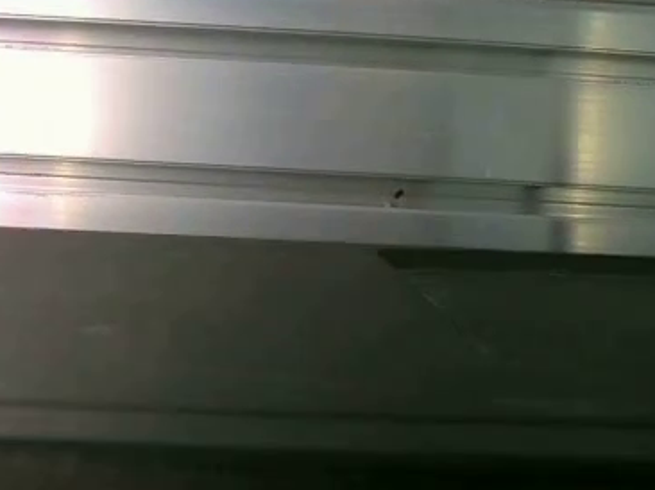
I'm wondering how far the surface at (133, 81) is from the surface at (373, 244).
8.6 cm
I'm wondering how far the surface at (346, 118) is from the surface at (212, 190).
4.6 cm
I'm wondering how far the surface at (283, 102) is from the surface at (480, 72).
6.0 cm
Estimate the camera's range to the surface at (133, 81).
20.9 cm
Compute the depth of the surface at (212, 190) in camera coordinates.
21.4 cm
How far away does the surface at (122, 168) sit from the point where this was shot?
21.3 cm
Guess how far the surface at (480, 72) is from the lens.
20.9 cm
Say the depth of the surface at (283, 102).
21.1 cm
